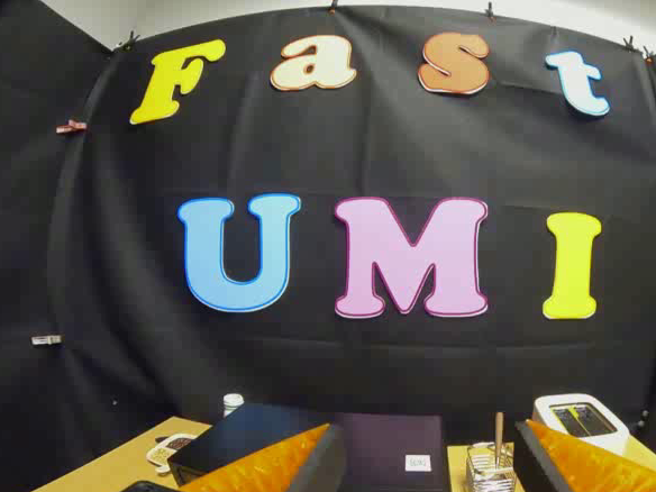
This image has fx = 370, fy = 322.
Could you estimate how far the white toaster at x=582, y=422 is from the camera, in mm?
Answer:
396 mm
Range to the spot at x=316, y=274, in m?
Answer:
0.868 m
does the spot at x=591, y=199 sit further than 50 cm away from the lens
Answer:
yep
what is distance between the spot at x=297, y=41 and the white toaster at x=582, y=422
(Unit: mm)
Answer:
1278 mm
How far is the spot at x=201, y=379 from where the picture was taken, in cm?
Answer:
87.6 cm
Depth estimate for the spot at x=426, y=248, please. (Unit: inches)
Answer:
33.1 in
